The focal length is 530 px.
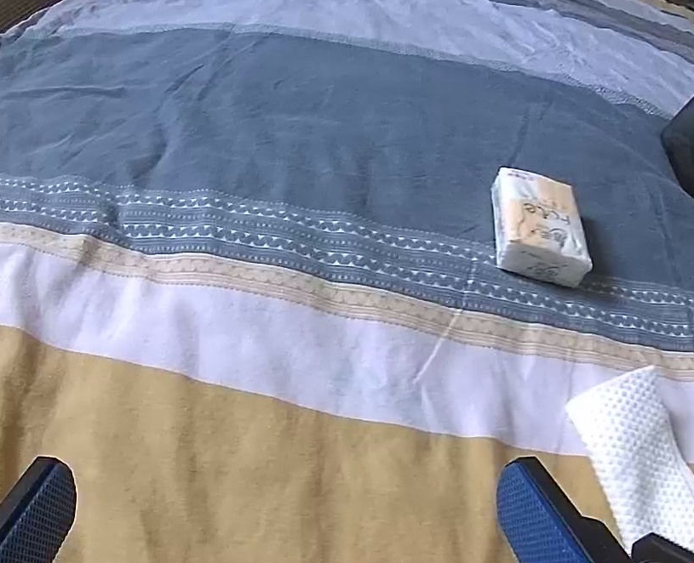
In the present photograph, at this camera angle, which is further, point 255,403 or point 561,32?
point 561,32

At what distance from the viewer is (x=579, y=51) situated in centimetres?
58.4

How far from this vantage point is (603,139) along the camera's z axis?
41.4cm

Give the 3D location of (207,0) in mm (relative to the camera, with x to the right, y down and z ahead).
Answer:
(-163, -356, 581)

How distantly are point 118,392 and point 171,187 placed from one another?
0.468 ft

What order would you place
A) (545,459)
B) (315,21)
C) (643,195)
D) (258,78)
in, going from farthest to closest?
(315,21)
(258,78)
(643,195)
(545,459)

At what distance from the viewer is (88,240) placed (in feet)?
0.890

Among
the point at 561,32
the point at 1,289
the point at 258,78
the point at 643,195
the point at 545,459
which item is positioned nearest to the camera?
the point at 545,459

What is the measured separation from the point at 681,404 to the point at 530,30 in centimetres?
54.5

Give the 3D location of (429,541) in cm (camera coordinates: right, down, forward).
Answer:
(3.4, 9.9, 18.6)

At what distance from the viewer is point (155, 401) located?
0.212 m

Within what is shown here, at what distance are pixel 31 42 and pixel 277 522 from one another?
1.898 feet

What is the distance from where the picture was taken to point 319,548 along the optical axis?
0.180m

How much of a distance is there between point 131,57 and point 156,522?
0.428 metres

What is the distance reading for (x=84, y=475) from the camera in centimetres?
18.5

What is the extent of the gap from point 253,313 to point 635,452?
0.624ft

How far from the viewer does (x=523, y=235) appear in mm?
273

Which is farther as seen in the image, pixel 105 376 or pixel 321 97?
pixel 321 97

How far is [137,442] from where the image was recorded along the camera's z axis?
0.198 metres

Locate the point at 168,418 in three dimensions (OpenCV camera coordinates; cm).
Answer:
(-7.4, 5.7, 20.7)

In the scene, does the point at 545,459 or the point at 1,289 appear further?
the point at 1,289

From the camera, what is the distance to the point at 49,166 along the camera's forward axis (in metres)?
0.316

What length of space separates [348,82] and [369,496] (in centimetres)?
34.2
